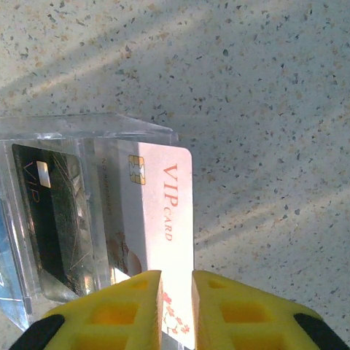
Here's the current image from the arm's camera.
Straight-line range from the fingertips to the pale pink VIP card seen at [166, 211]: 2.4 cm.
